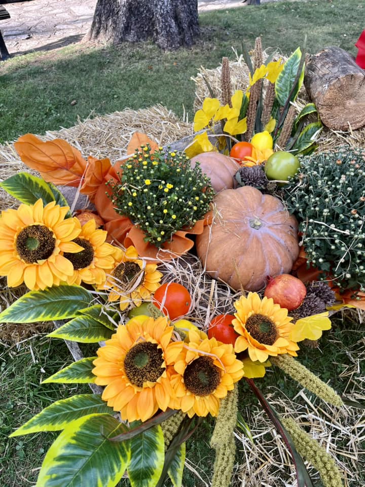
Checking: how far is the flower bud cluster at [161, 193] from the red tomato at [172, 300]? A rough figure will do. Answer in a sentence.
It's about 22 cm.
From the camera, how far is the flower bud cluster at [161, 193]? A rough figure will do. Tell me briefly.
Looks like 100 cm.
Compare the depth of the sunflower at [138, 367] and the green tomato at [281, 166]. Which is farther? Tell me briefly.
The green tomato.
